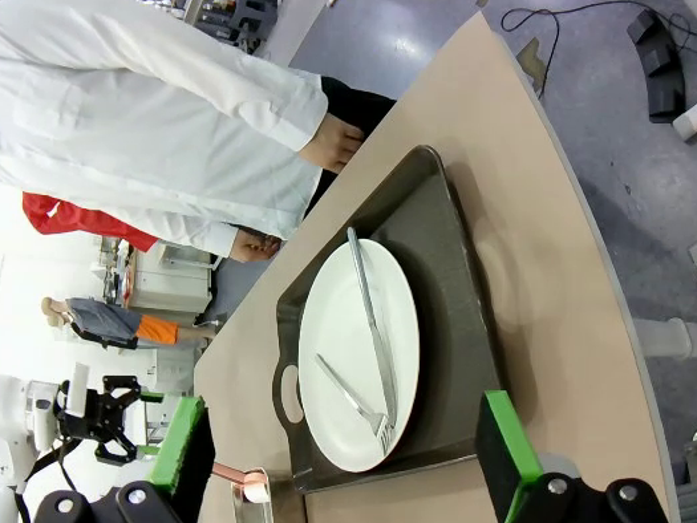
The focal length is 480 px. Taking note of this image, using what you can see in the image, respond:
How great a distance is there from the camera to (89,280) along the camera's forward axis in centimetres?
539.9

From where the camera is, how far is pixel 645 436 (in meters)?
0.246

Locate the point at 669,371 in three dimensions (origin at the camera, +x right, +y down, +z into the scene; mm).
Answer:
(755, 250, 937)

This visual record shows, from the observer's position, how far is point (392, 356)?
0.471 metres

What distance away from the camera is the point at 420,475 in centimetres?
42.9

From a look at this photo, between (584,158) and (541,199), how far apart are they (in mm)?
1029

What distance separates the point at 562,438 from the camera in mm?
304

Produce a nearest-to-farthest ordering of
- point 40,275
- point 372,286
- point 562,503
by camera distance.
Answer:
point 562,503
point 372,286
point 40,275

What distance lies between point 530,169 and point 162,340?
4.681 metres

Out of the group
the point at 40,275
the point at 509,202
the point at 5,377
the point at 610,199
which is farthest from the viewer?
the point at 40,275

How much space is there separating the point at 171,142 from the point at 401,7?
1850mm

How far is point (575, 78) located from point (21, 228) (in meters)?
5.861

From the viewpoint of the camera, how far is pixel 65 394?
0.591 metres

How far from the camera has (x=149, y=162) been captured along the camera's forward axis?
2.484 ft

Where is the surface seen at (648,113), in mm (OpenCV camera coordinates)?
(771, -390, 1038)

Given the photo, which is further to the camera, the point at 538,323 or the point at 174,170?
the point at 174,170

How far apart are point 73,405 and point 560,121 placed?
1388mm

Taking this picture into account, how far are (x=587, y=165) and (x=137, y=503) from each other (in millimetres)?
1364

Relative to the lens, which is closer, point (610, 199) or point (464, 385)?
point (464, 385)

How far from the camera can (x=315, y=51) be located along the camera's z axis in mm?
3044

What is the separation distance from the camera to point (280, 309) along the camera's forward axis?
70.6 cm

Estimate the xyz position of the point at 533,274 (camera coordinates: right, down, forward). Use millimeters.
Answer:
(142, 9, 354)

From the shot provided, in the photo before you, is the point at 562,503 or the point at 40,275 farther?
the point at 40,275
